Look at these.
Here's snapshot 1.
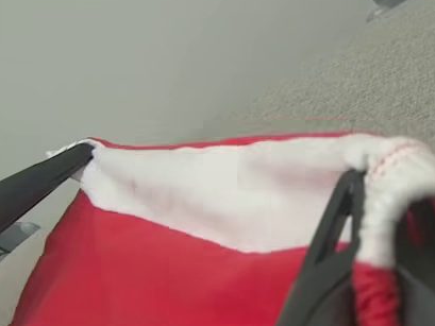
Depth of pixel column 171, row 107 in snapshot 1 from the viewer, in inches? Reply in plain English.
Depth: 32.6 inches.
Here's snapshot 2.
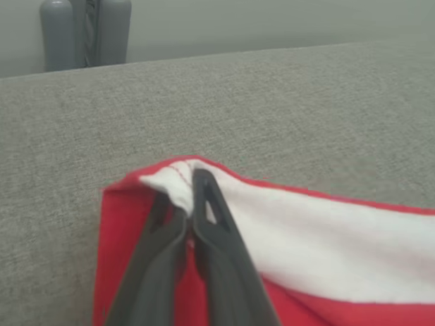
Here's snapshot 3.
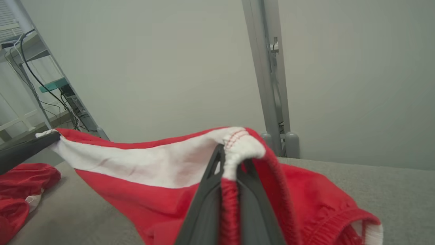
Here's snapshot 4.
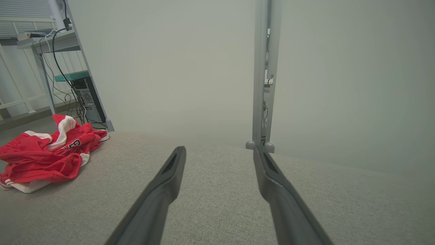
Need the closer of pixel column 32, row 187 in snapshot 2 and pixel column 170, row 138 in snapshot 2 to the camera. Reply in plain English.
Pixel column 32, row 187 in snapshot 2 is in front.
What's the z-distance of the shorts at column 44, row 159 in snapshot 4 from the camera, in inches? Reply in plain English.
I'd estimate 12.3 inches.
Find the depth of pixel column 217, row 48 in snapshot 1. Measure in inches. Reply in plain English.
That's 27.9 inches.
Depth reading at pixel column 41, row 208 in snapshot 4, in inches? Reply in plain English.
Approximately 10.6 inches.
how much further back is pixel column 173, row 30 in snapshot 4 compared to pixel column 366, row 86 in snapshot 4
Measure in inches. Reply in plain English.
I'd say 6.8 inches.
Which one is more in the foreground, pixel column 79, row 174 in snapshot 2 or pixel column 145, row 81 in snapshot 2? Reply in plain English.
Going with pixel column 79, row 174 in snapshot 2.
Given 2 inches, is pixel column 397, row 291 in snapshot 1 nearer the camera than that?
nope
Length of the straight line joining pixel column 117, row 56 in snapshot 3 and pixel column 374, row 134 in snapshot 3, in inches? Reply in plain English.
Roughly 32.5 inches.
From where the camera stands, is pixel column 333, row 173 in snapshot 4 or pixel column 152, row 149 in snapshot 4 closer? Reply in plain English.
Pixel column 333, row 173 in snapshot 4 is the nearer one.
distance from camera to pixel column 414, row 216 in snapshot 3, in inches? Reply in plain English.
Its depth is about 6.5 inches.
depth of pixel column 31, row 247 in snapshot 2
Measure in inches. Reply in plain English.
4.8 inches.
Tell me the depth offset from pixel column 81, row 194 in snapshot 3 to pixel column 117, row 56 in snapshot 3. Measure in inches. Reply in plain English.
14.6 inches behind.
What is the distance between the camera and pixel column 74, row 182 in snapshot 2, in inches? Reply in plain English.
5.7 inches.
